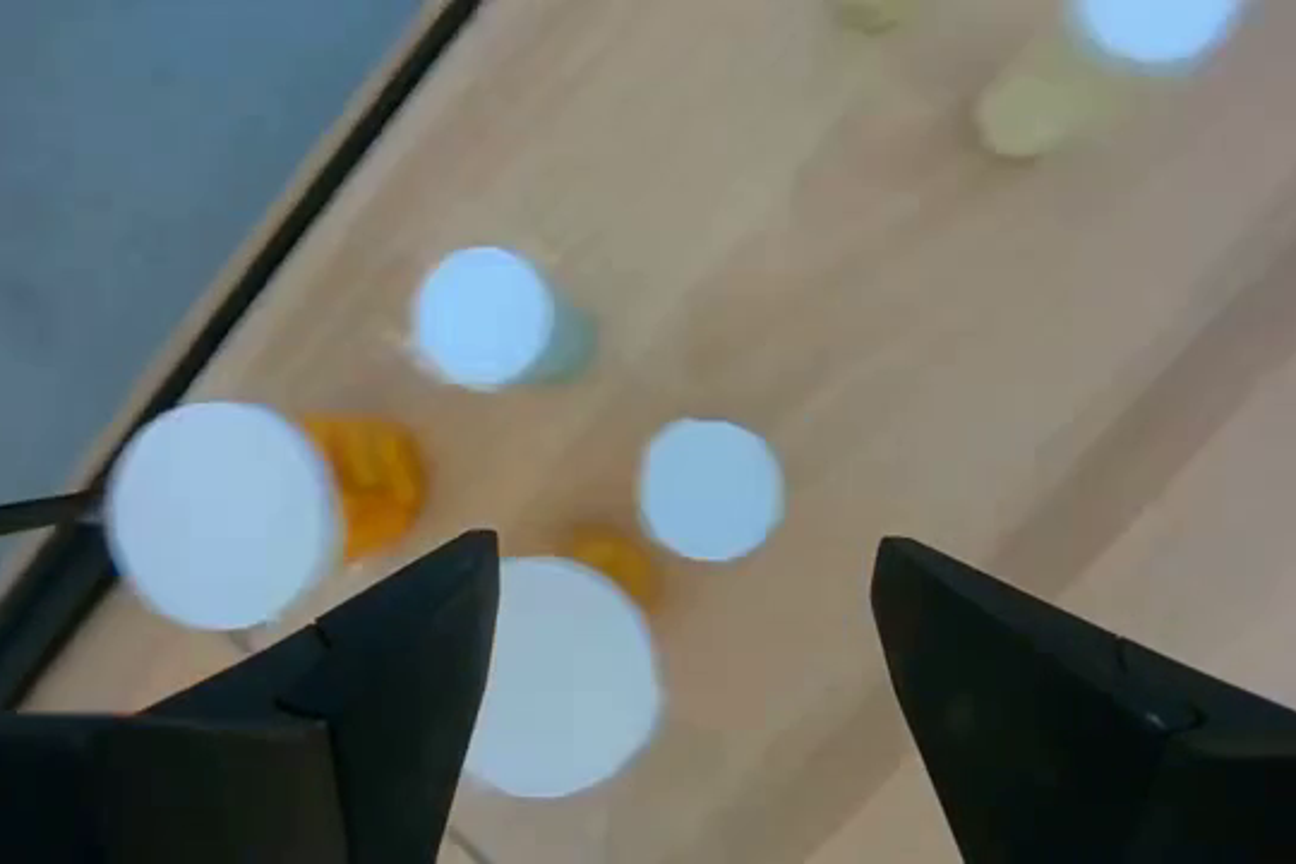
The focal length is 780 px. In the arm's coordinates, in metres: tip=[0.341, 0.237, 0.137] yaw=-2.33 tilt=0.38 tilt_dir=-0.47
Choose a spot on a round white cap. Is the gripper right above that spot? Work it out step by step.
Round white cap: at (219, 495)
Spot straight below the gripper: (695, 544)
Gap right in the image ≈ -0.092 m
Gap up in the image ≈ 0.009 m
Image right, in the arm's axes = (cos(yaw), sin(yaw)) = (cos(-2.33), sin(-2.33)) = (-0.688, -0.725)
Image up, in the arm's axes = (-sin(yaw), cos(yaw)) = (0.725, -0.688)
Move = gap right × image right + gap up × image up = -0.092 × (-0.688, -0.725) + 0.009 × (0.725, -0.688) = (0.070, 0.061) m
Goal = tip + move = (0.341, 0.237) + (0.070, 0.061) = (0.411, 0.298) m
Length of the move = √(0.070² + 0.061²) = 0.093 m
Lined up (within 0.02 m)? 0.093 ≥ 0.02, so no
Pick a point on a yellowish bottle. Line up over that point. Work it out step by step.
Yellowish bottle: at (1122, 46)
Spot straight below the gripper: (695, 544)
Gap right in the image ≈ 0.073 m
Gap up in the image ≈ 0.087 m
Image right, in the arm's axes = (cos(yaw), sin(yaw)) = (cos(-2.33), sin(-2.33)) = (-0.688, -0.725)
Image up, in the arm's axes = (-sin(yaw), cos(yaw)) = (0.725, -0.688)
Move = gap right × image right + gap up × image up = 0.073 × (-0.688, -0.725) + 0.087 × (0.725, -0.688) = (0.013, -0.113) m
Goal = tip + move = (0.341, 0.237) + (0.013, -0.113) = (0.354, 0.124) m
Length of the move = √(0.013² + (-0.113)²) = 0.114 m
Lined up to begin with (within 0.02 m)? 0.114 ≥ 0.02, so no
